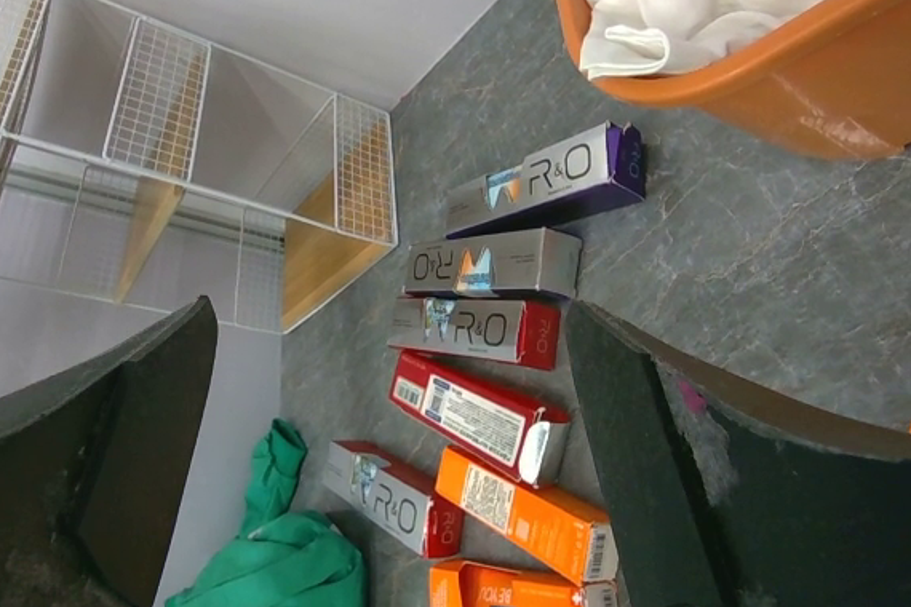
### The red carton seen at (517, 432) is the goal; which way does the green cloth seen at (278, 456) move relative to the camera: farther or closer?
closer

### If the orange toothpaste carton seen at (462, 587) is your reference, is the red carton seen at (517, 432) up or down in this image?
up

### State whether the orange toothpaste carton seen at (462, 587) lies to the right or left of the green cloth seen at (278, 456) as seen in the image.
right

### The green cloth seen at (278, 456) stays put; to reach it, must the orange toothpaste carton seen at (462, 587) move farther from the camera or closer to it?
farther

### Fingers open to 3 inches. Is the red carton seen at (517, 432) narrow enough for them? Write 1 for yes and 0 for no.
1

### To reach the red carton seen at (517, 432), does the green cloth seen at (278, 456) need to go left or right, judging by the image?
right

